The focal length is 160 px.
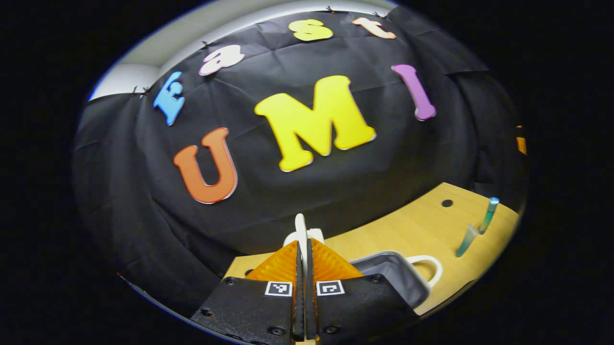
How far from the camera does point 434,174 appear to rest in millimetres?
547

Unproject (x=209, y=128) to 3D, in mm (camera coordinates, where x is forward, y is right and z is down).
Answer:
(523, -407, -218)

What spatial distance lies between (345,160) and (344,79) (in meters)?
0.367

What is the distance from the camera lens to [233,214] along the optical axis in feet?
1.883

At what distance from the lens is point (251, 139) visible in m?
0.532

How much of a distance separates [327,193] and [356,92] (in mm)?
454

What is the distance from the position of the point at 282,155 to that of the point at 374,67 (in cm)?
59.9

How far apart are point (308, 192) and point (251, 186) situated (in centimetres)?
22.0

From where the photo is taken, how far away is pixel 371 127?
0.503 m

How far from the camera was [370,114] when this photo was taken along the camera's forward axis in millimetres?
493

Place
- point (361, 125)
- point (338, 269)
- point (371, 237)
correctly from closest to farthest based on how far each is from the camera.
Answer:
point (338, 269), point (371, 237), point (361, 125)

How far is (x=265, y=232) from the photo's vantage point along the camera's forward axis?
58.8cm

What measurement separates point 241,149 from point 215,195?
0.253 m

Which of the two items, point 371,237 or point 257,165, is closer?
point 371,237

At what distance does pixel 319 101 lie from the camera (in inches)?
19.23

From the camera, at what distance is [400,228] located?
0.408 metres

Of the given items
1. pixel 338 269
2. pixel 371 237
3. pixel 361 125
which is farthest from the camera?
pixel 361 125

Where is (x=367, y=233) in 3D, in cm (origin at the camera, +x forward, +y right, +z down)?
(46.2, 21.1, 23.4)

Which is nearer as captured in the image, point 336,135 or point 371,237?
point 371,237

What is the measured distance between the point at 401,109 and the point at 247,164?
669 mm

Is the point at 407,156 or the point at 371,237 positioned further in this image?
the point at 407,156

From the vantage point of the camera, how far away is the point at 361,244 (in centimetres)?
42.4

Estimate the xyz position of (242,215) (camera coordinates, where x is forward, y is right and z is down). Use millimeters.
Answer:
(576, -269, 199)
